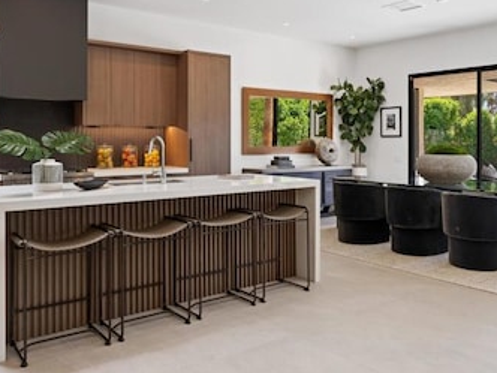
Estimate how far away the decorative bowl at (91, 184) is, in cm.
364.3
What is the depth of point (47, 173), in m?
3.514
